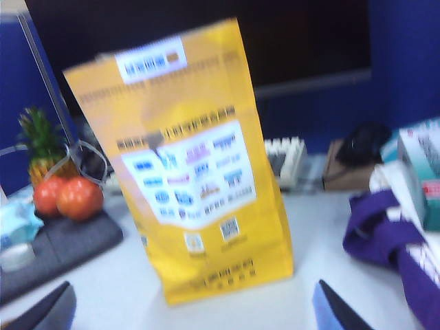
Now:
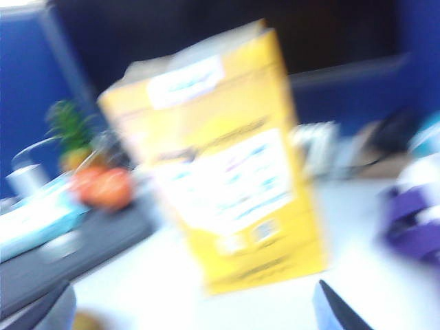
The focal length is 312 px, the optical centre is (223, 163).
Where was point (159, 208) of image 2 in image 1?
[127, 219]
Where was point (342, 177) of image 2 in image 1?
[310, 190]
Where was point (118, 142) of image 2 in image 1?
[89, 154]
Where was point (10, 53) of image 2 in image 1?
out of view
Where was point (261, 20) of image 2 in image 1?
hidden
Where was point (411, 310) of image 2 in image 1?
[376, 312]
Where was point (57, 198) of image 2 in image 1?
[17, 206]
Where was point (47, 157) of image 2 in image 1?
[12, 168]
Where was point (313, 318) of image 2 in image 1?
on the gripper
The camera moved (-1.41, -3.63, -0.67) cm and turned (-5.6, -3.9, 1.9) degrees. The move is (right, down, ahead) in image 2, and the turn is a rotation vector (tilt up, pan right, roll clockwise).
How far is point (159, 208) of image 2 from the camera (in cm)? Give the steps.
In image 1: (127, 219)
Lens distortion: small
Corrected for the turn = (127, 219) rotated by (5.6, 3.9, -1.9) degrees = (152, 190)
Disparity in y = 190 - 208 = -18 px
Pixels from centre = 190 - 163 = 27 px
Depth = (focal length * move down - pixels from centre * move ahead) / disparity = (312 * (-3.63) - 27 * (-0.67)) / (-18) = (-1132.56 - (-18.09)) / (-18) = -1114.47 / (-18) = 61.9 cm
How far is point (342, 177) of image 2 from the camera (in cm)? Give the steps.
In image 1: (310, 190)
Lens distortion: small
Corrected for the turn = (310, 190) rotated by (5.6, 3.9, -1.9) degrees = (333, 156)
Disparity in y = 156 - 177 = -21 px
Pixels from centre = 156 - 163 = -7 px
Depth = (focal length * move down - pixels from centre * move ahead) / disparity = (312 * (-3.63) - (-7) * (-0.67)) / (-21) = (-1132.56 - 4.69) / (-21) = -1137.25 / (-21) = 54.2 cm
